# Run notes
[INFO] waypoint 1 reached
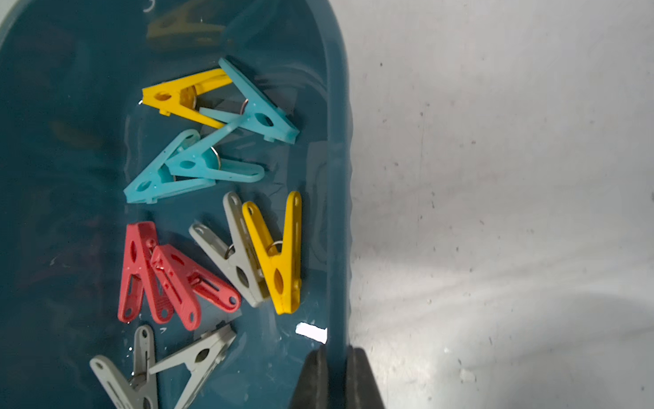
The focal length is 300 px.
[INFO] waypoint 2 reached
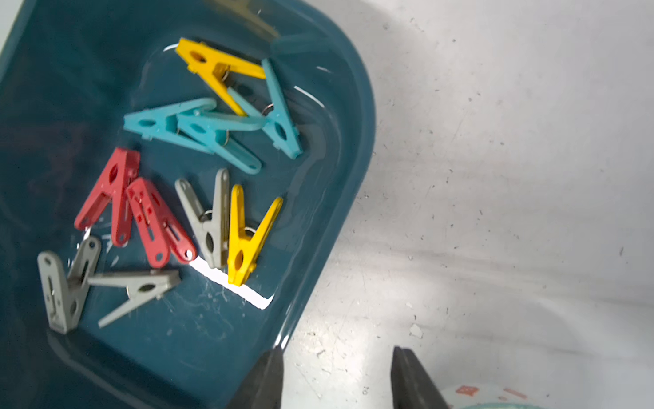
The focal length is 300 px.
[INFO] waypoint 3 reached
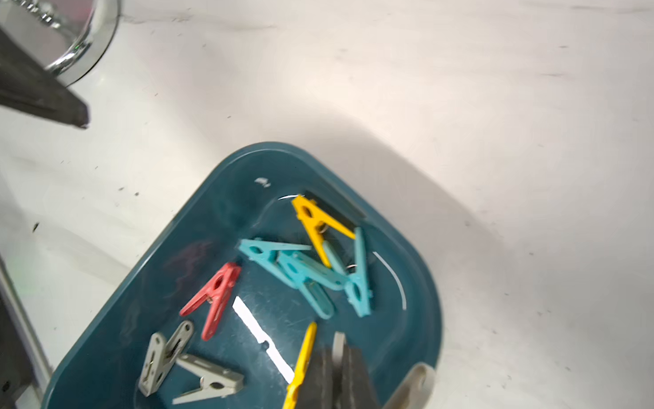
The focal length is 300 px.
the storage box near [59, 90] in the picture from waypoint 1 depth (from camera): 0.149 metres.
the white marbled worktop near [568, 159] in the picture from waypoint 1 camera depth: 0.149 metres.
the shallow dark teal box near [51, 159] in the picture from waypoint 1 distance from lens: 0.154 metres.
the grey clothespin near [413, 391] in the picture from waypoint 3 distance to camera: 0.089 metres.
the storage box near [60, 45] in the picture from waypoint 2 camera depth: 0.148 metres.
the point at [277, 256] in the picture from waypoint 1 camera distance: 0.146 metres.
